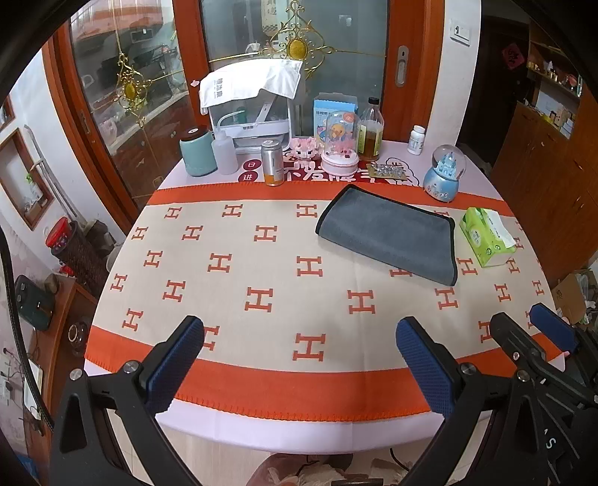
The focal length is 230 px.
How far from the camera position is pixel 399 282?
1.284 ft

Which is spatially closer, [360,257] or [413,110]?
[360,257]

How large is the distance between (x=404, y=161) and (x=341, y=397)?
690 mm

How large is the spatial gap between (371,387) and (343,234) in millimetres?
276

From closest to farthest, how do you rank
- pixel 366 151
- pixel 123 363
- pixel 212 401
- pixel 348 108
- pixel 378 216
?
pixel 212 401 → pixel 123 363 → pixel 378 216 → pixel 348 108 → pixel 366 151

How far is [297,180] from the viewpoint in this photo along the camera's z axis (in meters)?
0.583

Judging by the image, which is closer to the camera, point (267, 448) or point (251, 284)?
point (267, 448)

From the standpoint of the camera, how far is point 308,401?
282 mm

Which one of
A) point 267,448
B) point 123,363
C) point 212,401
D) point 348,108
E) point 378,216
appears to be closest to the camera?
point 267,448

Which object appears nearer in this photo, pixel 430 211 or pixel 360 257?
pixel 360 257

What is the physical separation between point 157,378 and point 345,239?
400 mm

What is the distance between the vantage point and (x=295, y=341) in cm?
33.9

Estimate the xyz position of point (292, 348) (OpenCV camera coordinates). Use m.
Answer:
(-0.008, 0.145, 0.333)

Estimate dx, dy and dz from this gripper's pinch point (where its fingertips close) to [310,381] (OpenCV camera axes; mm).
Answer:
(20, 152, 170)

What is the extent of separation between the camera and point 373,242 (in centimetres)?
42.8

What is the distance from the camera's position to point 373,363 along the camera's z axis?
31.0 cm

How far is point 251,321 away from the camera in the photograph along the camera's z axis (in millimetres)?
361

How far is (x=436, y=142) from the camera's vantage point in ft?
2.380

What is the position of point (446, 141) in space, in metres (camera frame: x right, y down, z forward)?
(0.605, -0.456, 0.714)

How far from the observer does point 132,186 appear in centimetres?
102.7

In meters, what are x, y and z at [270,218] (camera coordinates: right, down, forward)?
(-0.060, -0.076, 0.500)

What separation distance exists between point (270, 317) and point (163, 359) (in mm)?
300

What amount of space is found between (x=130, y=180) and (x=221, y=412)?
1.269 metres

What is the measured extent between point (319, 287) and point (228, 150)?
0.446 meters

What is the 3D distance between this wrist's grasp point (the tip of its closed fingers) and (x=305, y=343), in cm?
23.1

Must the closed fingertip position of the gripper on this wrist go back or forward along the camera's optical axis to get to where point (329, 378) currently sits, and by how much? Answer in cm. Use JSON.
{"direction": "forward", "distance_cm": 17.1}

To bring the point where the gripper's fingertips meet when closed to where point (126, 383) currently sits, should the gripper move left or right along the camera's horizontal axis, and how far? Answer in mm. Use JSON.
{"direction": "left", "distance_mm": 61}
